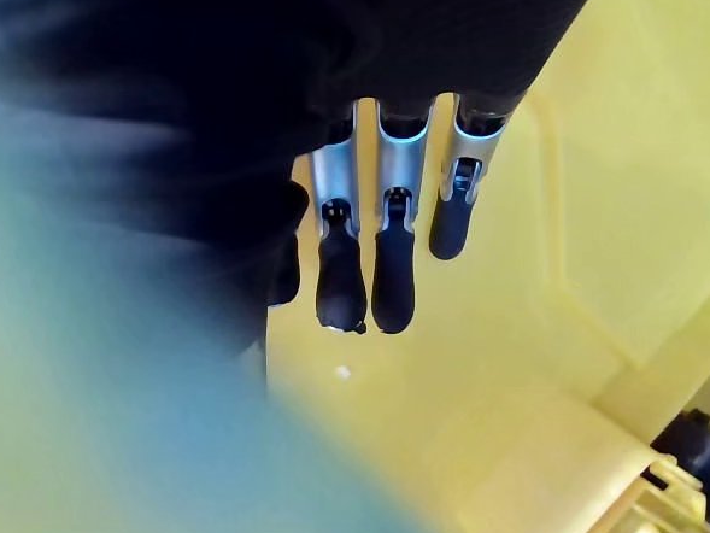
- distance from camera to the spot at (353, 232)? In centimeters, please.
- Maybe 11.8 centimeters.
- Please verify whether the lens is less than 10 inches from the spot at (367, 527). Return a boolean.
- true
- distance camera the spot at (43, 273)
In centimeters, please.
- Approximately 5.4 centimeters.
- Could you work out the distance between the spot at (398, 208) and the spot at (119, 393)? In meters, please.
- Roughly 0.093 meters in a straight line.
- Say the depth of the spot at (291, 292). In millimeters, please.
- Around 108 millimeters.
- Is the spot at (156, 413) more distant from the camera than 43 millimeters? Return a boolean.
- true
